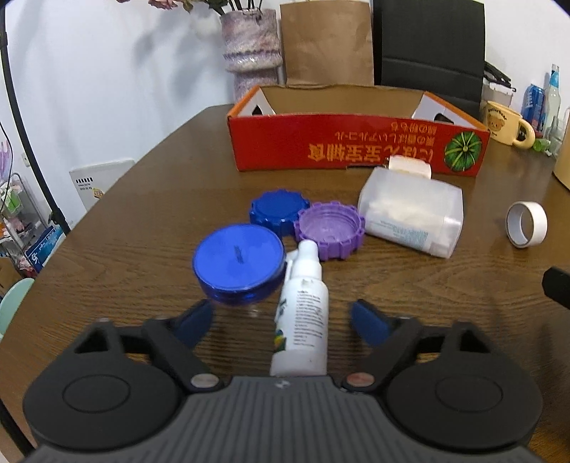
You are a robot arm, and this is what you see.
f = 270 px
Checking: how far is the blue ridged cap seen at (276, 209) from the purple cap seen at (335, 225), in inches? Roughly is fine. 2
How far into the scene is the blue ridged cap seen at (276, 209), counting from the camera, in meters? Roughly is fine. 0.22
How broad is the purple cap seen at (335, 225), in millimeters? 51
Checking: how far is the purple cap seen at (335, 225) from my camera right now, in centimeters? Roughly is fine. 20
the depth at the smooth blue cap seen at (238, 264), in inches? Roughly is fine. 7
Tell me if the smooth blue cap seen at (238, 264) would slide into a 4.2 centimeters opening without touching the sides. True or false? False.
